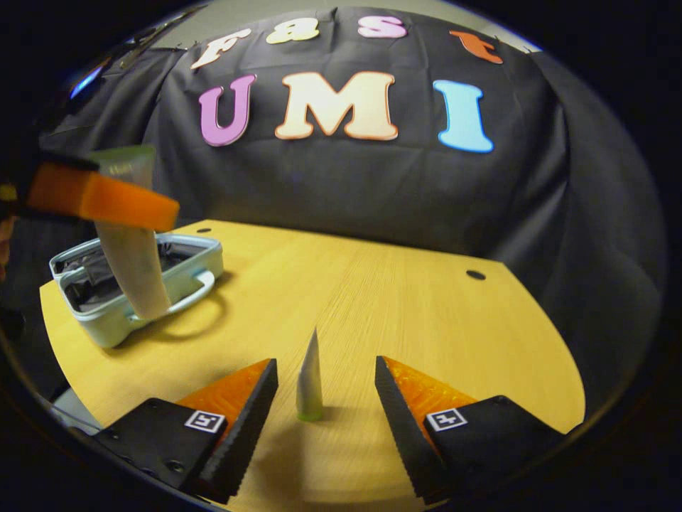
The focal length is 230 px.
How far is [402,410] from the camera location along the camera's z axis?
81 millimetres

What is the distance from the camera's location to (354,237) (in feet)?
2.459

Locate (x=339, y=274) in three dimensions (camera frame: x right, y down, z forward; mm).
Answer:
(-2, 48, 508)

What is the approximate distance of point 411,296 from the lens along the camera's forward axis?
43.1 cm

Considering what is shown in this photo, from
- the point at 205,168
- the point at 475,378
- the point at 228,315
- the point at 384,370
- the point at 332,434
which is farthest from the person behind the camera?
the point at 205,168

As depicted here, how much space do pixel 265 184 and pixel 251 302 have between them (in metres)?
0.519

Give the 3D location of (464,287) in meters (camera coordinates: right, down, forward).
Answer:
(0.287, 0.081, 0.469)

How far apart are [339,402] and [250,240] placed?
22.92 inches

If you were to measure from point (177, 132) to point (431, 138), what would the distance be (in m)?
1.010

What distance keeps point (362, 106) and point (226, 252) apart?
64.0cm

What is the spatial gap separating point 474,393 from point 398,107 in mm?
792

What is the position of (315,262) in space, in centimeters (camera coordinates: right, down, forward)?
(-6.4, 1.7, 55.8)

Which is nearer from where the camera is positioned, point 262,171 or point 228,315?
point 228,315

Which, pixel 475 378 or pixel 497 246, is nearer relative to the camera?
pixel 475 378

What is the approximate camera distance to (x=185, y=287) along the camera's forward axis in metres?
0.326

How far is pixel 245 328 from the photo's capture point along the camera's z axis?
29.9 cm

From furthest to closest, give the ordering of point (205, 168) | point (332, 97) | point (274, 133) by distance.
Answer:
1. point (205, 168)
2. point (274, 133)
3. point (332, 97)

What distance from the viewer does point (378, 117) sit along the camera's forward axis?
0.568 meters

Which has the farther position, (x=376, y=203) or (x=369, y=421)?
(x=376, y=203)

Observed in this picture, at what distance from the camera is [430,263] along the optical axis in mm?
597

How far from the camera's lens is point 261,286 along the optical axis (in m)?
0.426

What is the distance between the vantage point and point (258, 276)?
0.461m

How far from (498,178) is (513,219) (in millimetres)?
169
